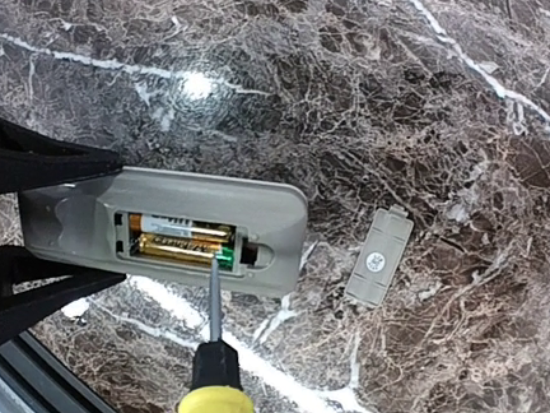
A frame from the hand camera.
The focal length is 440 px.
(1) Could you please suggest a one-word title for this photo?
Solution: Repair
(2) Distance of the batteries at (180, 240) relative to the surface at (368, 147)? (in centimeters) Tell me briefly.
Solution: Approximately 13.7 centimetres.
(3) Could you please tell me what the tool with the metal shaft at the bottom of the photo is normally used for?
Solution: It is normally used for turning screws, and sometimes for prying things loose.
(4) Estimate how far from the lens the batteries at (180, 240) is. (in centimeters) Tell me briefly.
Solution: 17.5 centimetres from the camera.
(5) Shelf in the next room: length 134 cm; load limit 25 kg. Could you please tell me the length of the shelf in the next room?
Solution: 134 cm
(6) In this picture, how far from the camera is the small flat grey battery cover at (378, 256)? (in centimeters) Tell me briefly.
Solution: Roughly 25.4 centimetres.
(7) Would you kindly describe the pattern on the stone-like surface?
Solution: Marbled, with white veins
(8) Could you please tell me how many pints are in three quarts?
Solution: Six pints
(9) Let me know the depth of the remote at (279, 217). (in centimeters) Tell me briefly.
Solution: 16.9 centimetres from the camera.
